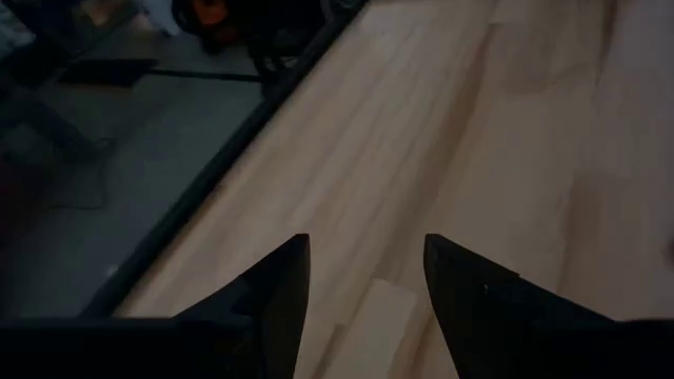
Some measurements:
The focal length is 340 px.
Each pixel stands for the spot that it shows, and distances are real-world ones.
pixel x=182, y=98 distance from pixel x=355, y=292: 266 cm
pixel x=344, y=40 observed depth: 59 cm
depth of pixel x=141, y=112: 259 cm
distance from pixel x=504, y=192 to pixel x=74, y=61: 505 cm
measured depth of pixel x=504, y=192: 32 cm
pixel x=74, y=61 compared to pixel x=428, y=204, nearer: pixel x=428, y=204
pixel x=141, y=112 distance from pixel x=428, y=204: 284 cm
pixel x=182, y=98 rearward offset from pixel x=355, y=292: 224 cm
